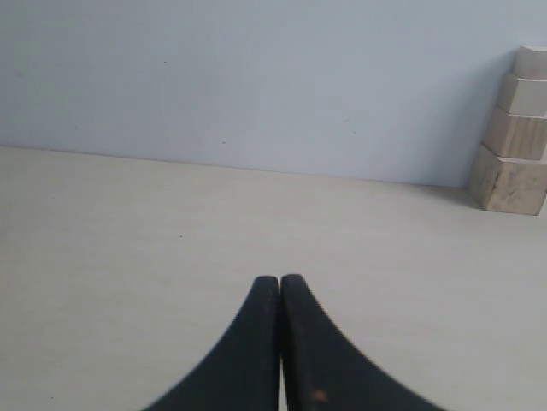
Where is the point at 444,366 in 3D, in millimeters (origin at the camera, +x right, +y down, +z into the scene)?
(147, 152, 364)

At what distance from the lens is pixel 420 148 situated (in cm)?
66.5

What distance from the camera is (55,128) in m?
0.699

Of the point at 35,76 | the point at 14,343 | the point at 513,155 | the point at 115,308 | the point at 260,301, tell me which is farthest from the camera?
the point at 35,76

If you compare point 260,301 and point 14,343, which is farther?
point 14,343

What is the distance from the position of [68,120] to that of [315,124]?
400 mm

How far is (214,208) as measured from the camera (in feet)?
1.905

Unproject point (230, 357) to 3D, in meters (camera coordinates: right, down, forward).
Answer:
(-0.008, 0.031, 0.077)

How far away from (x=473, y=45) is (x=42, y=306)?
24.08 inches

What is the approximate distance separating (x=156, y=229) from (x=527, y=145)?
515 millimetres

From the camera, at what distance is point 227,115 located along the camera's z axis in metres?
0.665

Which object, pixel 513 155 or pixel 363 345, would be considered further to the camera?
pixel 513 155

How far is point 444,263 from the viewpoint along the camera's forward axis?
1.649 feet

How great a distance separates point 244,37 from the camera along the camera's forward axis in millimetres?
610

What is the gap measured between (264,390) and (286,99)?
0.604m

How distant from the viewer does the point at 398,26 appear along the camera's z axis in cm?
58.6

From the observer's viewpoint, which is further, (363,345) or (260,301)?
(363,345)

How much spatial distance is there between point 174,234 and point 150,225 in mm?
37

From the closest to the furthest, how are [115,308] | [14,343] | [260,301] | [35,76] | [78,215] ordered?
1. [260,301]
2. [14,343]
3. [115,308]
4. [78,215]
5. [35,76]

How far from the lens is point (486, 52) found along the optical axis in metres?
0.593

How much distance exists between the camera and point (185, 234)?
518mm

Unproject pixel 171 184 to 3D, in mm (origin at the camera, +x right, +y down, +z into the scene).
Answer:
(-152, -7, 634)

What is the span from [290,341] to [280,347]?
14 millimetres
